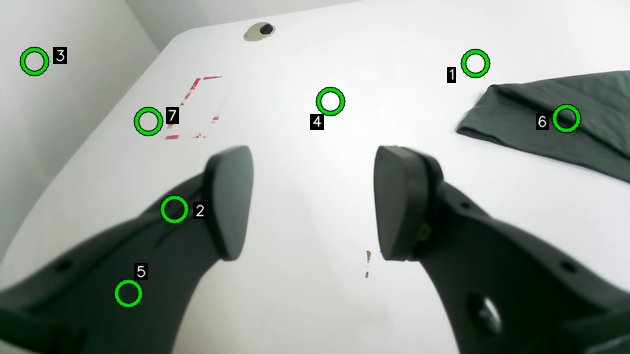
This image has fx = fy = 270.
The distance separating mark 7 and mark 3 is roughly 0.296 meters.
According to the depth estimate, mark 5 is 0.060 meters from the camera.
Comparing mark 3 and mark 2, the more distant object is mark 3.
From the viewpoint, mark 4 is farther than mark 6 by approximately 0.098 meters.
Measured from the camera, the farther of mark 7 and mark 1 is mark 7.
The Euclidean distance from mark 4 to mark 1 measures 0.191 meters.
